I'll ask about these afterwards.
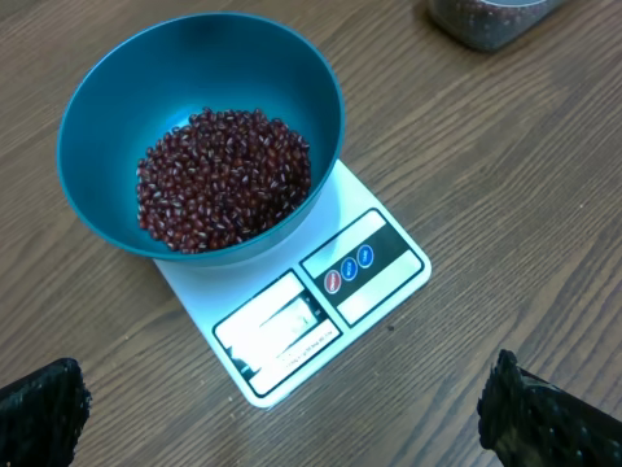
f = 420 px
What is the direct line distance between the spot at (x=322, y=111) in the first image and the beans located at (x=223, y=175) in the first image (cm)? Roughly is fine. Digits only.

8

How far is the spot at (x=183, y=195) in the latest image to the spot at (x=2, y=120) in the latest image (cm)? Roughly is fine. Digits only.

24

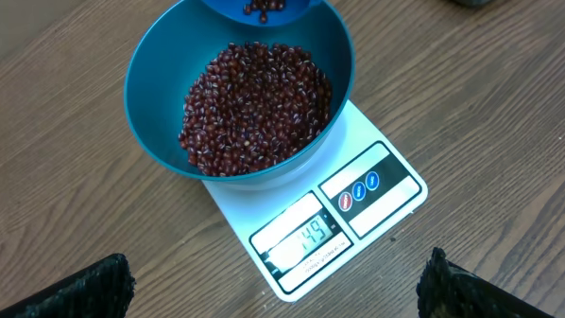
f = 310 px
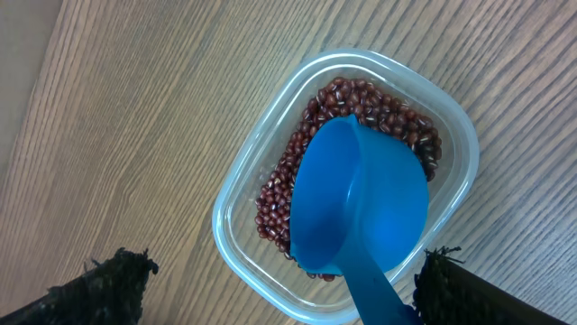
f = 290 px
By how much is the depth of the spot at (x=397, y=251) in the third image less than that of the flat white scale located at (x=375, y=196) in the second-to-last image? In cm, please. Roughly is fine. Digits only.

12

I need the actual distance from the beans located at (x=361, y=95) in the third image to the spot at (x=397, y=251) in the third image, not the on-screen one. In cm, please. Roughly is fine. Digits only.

10

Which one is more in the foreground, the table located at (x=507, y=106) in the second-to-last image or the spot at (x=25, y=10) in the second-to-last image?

table located at (x=507, y=106) in the second-to-last image

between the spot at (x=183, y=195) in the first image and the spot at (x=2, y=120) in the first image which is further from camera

spot at (x=2, y=120) in the first image

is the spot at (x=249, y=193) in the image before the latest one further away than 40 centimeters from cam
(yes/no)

No.

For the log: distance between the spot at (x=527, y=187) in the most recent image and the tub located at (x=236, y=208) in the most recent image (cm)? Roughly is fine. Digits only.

20

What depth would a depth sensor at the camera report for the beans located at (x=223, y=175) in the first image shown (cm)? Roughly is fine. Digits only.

28

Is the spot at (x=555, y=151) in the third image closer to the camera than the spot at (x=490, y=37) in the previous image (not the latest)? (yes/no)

Yes.

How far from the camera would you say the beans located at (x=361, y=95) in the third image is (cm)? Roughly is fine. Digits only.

19

